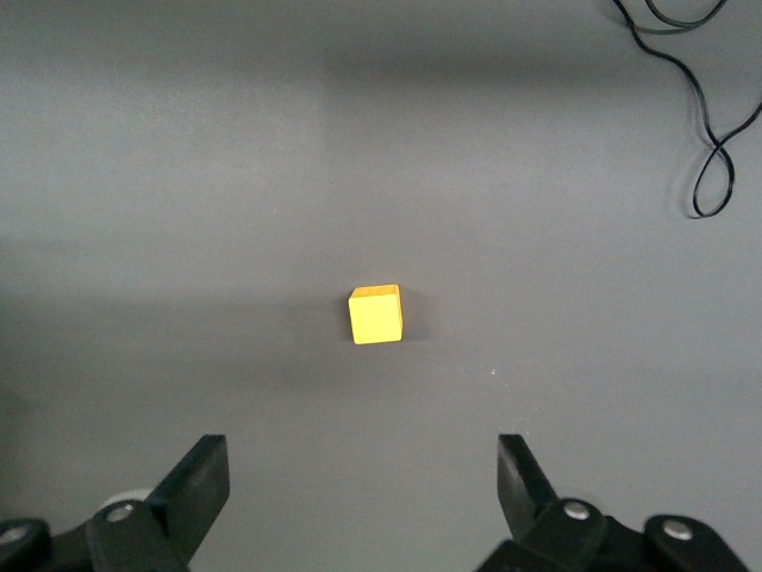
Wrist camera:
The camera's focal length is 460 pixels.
To fit around the block located at (375, 315), the fingers should spread 2.1 inches.
Looking through the camera, the block located at (375, 315) is about 18.8 inches away.
